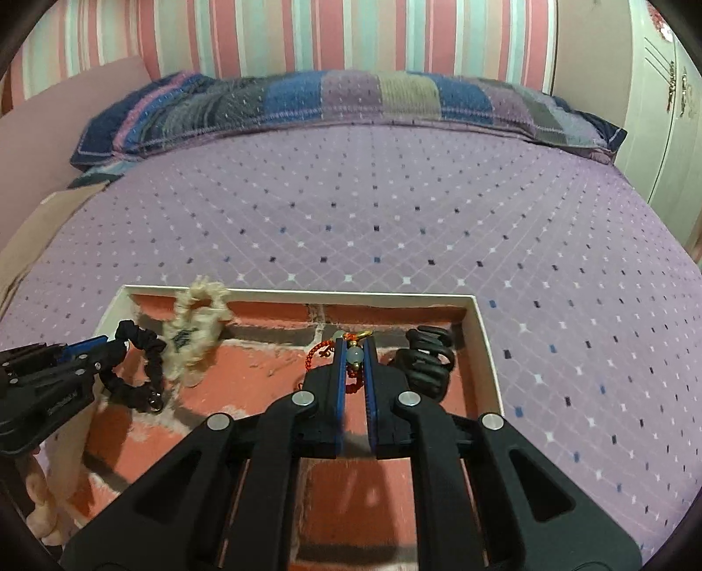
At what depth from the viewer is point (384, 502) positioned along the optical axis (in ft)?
0.40

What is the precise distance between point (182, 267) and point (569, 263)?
0.47 metres

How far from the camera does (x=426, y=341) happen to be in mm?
154

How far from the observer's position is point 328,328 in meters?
0.21

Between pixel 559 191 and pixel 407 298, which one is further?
pixel 559 191

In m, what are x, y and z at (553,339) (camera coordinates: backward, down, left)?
(-0.194, 0.055, -0.186)

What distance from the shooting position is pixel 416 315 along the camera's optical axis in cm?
20.6

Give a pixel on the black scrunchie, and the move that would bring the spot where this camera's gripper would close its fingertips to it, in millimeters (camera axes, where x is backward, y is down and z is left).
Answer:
[145,374], offset (-49, 46, 182)

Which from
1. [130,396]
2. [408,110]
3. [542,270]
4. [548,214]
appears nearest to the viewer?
[130,396]

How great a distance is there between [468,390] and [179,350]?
22.4 cm

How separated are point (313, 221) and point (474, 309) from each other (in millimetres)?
209

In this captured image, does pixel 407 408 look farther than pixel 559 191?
No

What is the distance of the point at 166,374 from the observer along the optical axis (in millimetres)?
173

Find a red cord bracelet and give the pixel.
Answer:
[322, 347]

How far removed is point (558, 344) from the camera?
0.623 ft

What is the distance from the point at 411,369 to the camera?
0.14 m

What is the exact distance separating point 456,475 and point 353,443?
12.9 centimetres

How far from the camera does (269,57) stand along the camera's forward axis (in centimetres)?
96.3

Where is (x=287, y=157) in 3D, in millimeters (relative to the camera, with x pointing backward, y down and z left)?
(-487, -241, 125)
